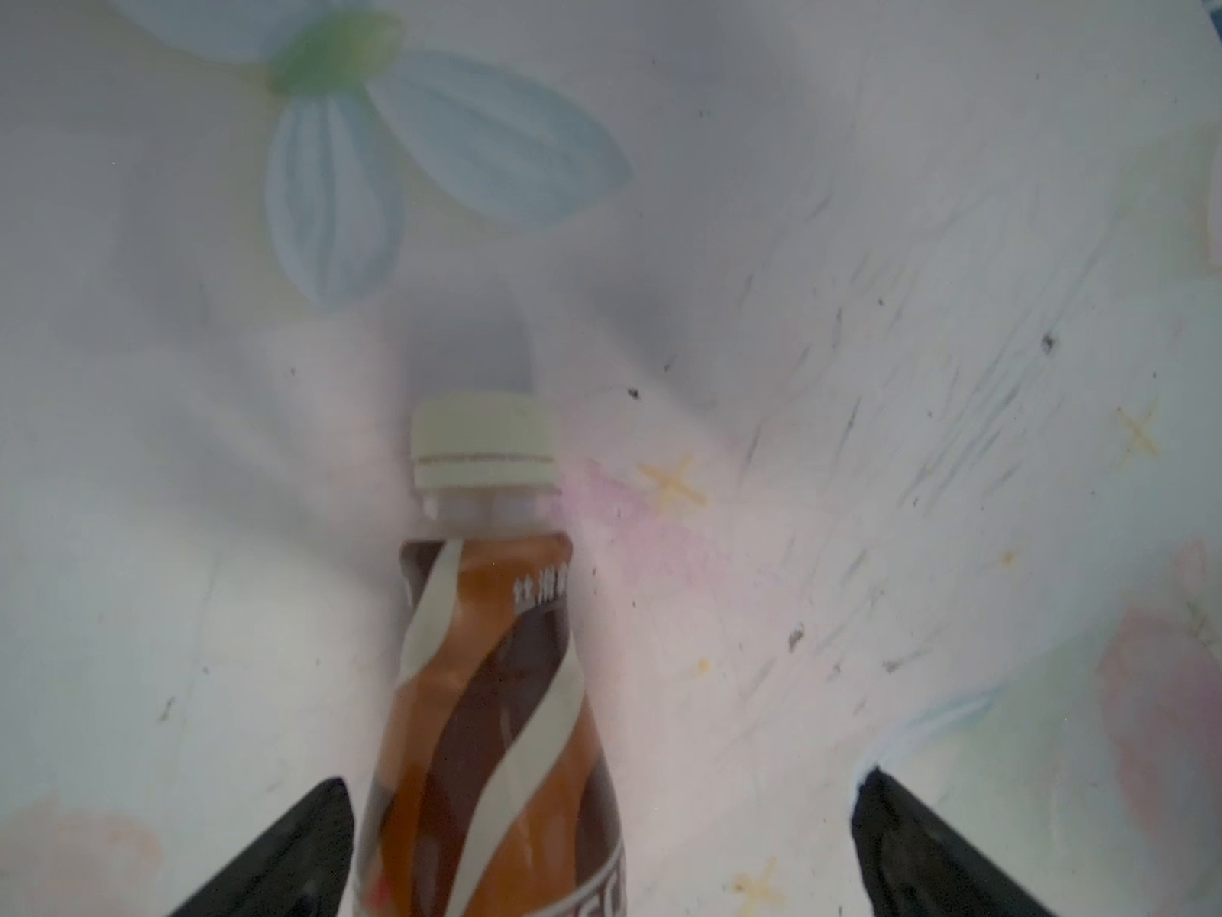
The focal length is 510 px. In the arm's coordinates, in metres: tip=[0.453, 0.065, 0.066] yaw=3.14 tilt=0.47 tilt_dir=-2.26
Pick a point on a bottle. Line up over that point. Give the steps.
Bottle: at (490, 835)
Where the gripper would land: (582, 737)
Gap right in the picture ≈ -0.021 m
Gap up in the picture ≈ -0.010 m
Picture right, in the arm's axes = (cos(yaw), sin(yaw)) = (cos(3.14), sin(3.14)) = (-1.000, 0.002)
Picture up, in the arm's axes = (-sin(yaw), cos(yaw)) = (-0.002, -1.000)
Move = gap right × picture right + gap up × picture up = -0.021 × (-1.000, 0.002) + (-0.010) × (-0.002, -1.000) = (0.021, 0.010) m
Target = tip + move = (0.453, 0.065) + (0.021, 0.010) = (0.474, 0.075) m
Distance to move = √(0.021² + 0.010²) = 0.023 m
Lined up before moving (within 0.02 m)? 0.023 ≥ 0.02, so no
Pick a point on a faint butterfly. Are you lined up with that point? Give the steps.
Faint butterfly: at (510, 147)
Where the gripper would land: (582, 737)
Gap right in the picture ≈ -0.008 m
Gap up in the picture ≈ 0.125 m
Picture right, in the arm's axes = (cos(yaw), sin(yaw)) = (cos(3.14), sin(3.14)) = (-1.000, 0.002)
Picture up, in the arm's axes = (-sin(yaw), cos(yaw)) = (-0.002, -1.000)
Move = gap right × picture right + gap up × picture up = -0.008 × (-1.000, 0.002) + 0.125 × (-0.002, -1.000) = (0.008, -0.125) m
Target = tip + move = (0.453, 0.065) + (0.008, -0.125) = (0.461, -0.060) m
Distance to move = √(0.008² + (-0.125)²) = 0.125 m
Lined up (within 0.02 m)? 0.125 ≥ 0.02, so no
